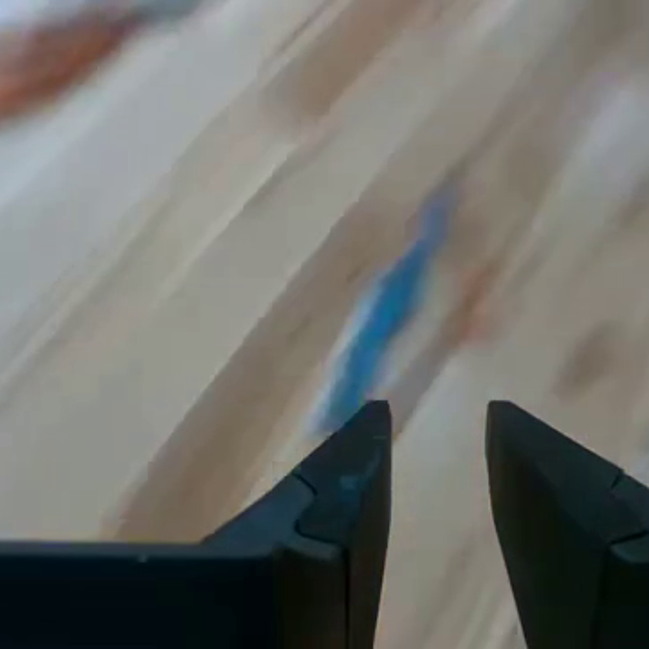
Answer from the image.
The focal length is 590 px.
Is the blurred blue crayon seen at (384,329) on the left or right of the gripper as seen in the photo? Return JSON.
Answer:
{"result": "left"}
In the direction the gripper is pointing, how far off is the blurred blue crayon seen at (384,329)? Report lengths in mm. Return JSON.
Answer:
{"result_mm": 181}
